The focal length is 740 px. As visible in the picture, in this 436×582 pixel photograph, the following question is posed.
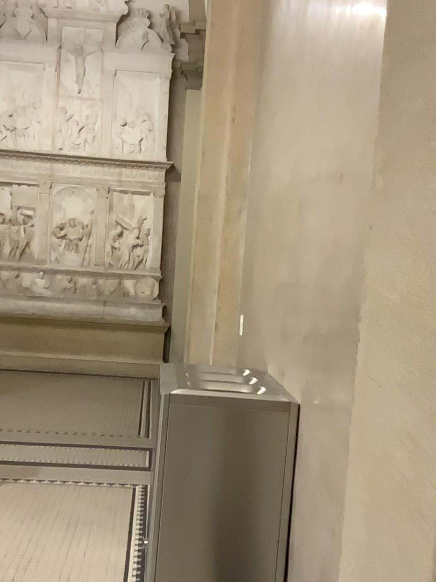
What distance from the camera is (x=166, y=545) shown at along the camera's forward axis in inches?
119

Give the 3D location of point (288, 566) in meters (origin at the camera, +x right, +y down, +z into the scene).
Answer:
(0.28, 1.09, 2.91)

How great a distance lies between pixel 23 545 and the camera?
3789 mm

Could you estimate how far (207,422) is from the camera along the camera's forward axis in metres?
3.02

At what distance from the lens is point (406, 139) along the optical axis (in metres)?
1.42

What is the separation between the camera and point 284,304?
12.5 feet

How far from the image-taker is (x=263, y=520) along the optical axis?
304 cm

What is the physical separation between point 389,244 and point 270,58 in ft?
10.8

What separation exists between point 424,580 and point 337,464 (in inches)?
48.8

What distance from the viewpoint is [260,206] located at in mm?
4575

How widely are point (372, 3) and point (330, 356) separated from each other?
1218 millimetres

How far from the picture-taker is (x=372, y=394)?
1.50 metres

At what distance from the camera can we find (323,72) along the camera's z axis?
9.99 feet

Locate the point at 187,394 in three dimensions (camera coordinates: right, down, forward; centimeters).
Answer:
(-13, 42, 301)

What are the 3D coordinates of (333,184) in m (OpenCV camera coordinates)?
(0.43, -0.39, 2.77)
